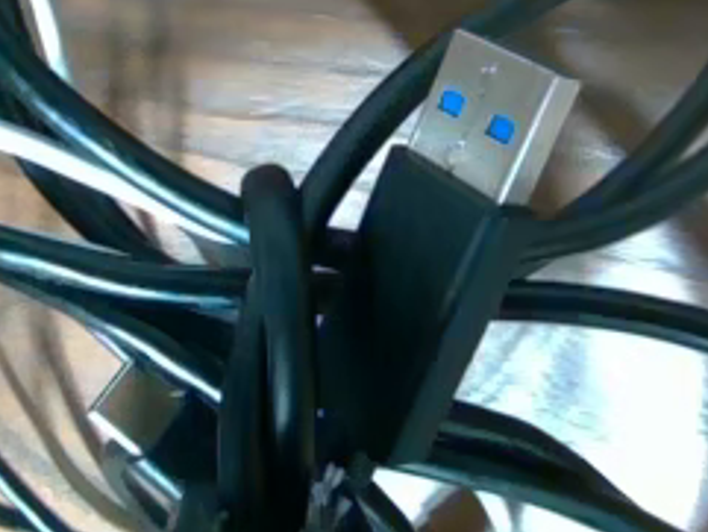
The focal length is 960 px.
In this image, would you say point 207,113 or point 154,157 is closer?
point 154,157

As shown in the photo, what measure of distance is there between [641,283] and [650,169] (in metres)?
0.025

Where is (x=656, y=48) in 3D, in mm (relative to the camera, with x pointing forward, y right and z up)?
(133, 40, 30)

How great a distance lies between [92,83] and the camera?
0.559 ft

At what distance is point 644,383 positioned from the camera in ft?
0.486

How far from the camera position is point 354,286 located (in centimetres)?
11.6

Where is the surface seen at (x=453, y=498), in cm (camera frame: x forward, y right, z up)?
(16.5, 1.6, -3.9)

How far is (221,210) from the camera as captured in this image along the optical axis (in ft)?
0.372

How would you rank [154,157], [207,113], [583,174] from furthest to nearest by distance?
1. [207,113]
2. [583,174]
3. [154,157]

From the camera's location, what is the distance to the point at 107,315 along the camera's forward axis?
0.124 meters

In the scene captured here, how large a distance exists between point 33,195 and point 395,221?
0.101m

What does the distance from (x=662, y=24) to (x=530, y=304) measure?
0.043 m

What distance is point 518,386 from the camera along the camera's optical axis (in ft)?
0.511

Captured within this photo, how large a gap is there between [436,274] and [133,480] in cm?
5.8

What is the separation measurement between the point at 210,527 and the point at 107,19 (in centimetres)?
11.0

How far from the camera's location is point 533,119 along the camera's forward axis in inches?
3.97

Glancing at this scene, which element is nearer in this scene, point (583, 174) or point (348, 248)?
point (348, 248)

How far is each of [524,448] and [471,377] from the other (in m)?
0.030

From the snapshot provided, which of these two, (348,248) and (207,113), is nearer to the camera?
(348,248)

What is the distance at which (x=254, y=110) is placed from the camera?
0.159 m

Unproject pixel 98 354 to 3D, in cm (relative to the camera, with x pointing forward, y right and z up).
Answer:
(19.0, -5.2, -1.8)

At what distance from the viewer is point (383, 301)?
0.114 m

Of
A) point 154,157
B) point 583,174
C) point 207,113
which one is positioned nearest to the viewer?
point 154,157
